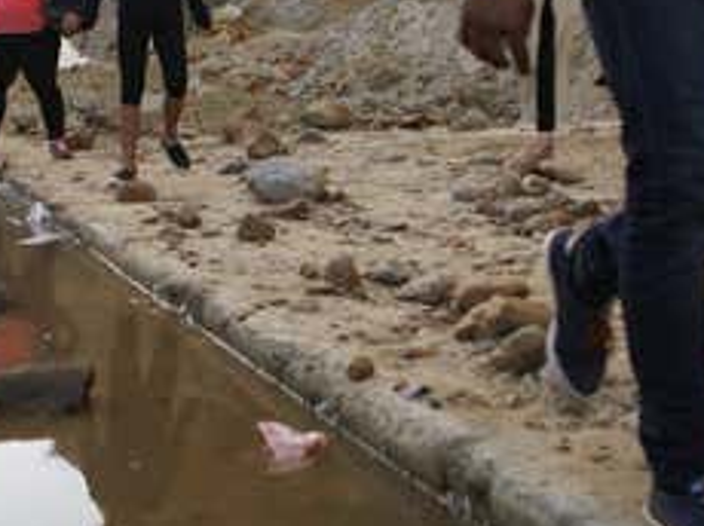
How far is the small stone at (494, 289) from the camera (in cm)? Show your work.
Endpoints: (451, 306), (530, 285)
Actual size ~ 23.2 cm
Size in the image = sqrt((530 - 451)**2 + (306 - 285)**2) = 82 px
Focal length ~ 1470 px
Distance from the camera = focal length * actual size / size in the image = 1470 * 23.2 / 82 = 415.9 cm
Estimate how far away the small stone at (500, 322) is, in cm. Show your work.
Endpoints: (453, 332), (546, 303)
Actual size ~ 25.1 cm
Size in the image = sqrt((546 - 453)**2 + (332 - 303)**2) = 97 px
Distance from the camera = focal length * actual size / size in the image = 1470 * 25.1 / 97 = 380.4 cm
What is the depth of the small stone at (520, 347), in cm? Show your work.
Endpoints: (487, 357), (545, 357)
Actual size ~ 13.5 cm
Size in the image = 545 - 487 = 58 px
Distance from the camera = focal length * actual size / size in the image = 1470 * 13.5 / 58 = 342.2 cm
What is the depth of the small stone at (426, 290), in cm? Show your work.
Endpoints: (398, 290), (454, 290)
Actual size ~ 17.1 cm
Size in the image = 454 - 398 = 56 px
Distance from the camera = focal length * actual size / size in the image = 1470 * 17.1 / 56 = 448.9 cm
